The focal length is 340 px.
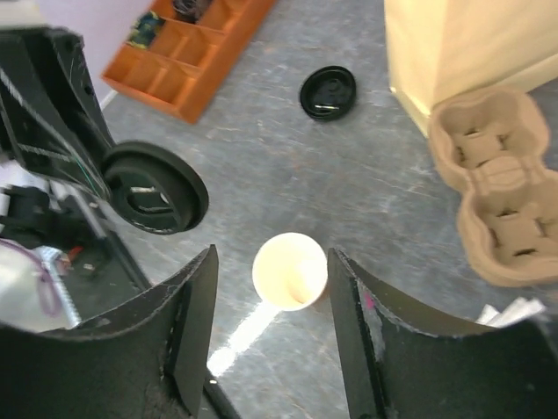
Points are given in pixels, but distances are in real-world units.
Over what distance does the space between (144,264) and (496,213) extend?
1.689ft

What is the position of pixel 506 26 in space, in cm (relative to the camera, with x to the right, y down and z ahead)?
(21.9, -17.6, 32.8)

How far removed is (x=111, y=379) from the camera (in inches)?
2.13

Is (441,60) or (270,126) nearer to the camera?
(441,60)

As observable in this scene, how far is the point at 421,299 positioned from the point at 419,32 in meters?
0.299

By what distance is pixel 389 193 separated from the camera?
1.552 feet

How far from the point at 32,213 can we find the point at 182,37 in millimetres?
451

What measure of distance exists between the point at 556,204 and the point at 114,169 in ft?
1.341

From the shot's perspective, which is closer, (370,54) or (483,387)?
(483,387)

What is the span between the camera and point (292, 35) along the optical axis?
634 millimetres

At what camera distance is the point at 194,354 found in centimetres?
10.3

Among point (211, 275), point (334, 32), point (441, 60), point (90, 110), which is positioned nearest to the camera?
point (211, 275)

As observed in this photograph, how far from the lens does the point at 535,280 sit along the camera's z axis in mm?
317

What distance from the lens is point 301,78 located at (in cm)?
59.3

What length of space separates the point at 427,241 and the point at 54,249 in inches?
26.21

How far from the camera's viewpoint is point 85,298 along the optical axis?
1.939 ft

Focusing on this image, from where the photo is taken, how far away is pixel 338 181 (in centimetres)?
50.5

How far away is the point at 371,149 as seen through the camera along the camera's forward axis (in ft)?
1.656

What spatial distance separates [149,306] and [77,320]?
1.993 ft

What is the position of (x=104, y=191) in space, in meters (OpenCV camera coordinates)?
(-0.134, -0.014, 0.262)

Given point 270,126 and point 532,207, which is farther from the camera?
point 270,126

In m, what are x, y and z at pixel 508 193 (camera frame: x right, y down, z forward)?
(0.236, -0.016, 0.353)

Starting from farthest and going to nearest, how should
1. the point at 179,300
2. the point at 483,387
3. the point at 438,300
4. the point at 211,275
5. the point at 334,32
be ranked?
the point at 334,32 > the point at 438,300 > the point at 211,275 > the point at 179,300 > the point at 483,387
